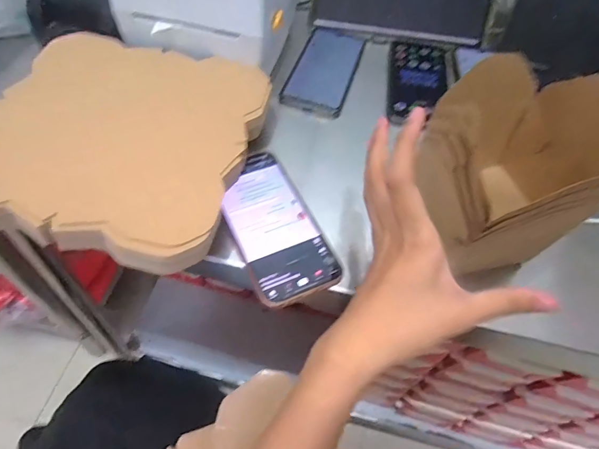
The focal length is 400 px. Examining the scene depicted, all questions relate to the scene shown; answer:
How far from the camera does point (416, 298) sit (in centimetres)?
25.5

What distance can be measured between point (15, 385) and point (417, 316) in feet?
3.689

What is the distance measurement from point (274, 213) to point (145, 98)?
19.4cm

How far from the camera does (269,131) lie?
1.669ft

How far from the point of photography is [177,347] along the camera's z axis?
0.958 m

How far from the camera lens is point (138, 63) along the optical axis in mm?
440

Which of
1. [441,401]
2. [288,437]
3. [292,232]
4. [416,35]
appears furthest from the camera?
[441,401]

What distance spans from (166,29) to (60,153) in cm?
17.2

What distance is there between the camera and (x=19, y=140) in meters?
0.358

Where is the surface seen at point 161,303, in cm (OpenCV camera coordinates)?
(-33.2, 19.1, 95.3)

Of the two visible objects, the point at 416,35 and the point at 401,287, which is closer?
the point at 401,287

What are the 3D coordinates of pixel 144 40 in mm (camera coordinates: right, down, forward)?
(-174, -207, 445)

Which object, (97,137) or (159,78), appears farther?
(159,78)

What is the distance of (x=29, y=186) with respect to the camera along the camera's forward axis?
0.329 m

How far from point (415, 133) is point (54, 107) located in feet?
1.152

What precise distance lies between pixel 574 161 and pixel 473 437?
0.753 meters

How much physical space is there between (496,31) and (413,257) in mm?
491

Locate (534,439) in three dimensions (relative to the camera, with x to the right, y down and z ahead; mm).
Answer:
(455, 419, 800)

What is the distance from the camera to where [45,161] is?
354mm

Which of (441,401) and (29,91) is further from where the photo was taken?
(441,401)

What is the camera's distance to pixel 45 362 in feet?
3.323

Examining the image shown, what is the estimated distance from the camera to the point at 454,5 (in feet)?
1.944

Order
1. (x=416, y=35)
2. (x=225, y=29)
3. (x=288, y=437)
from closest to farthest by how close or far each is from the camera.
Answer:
(x=288, y=437)
(x=225, y=29)
(x=416, y=35)
